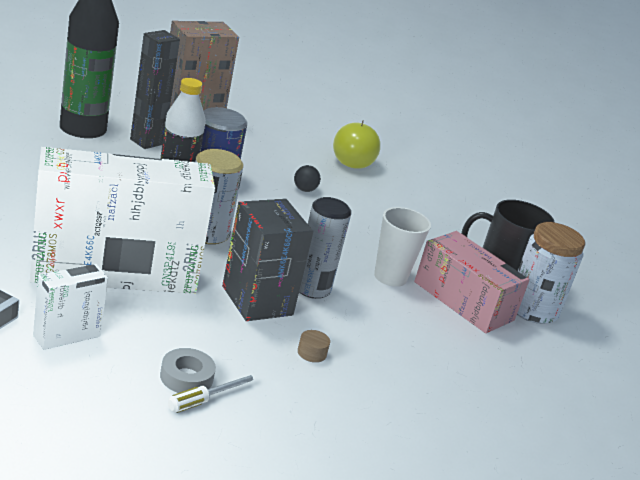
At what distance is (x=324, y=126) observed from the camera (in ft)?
6.273

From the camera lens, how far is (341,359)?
132.2 centimetres

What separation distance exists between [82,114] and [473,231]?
648 mm

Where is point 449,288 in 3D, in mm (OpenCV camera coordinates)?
(181, 68, 1469)

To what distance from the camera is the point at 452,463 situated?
3.931 feet

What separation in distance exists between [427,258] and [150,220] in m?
0.409

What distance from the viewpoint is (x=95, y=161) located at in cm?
129.0

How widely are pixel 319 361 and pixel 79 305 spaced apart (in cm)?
30.2

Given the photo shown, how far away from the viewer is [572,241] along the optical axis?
4.736ft

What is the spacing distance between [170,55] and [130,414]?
0.673m

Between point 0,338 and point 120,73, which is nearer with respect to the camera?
point 0,338

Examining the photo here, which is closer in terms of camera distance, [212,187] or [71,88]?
[212,187]

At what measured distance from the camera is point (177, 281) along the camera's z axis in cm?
136.1

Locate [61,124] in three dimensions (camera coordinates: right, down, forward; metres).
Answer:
(-0.414, -0.185, 1.686)

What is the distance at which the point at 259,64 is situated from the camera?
2.101 m

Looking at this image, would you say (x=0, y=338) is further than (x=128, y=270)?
No

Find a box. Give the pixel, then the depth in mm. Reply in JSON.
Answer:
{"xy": [69, 306], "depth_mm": 1205}

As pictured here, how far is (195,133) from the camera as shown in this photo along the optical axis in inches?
59.95
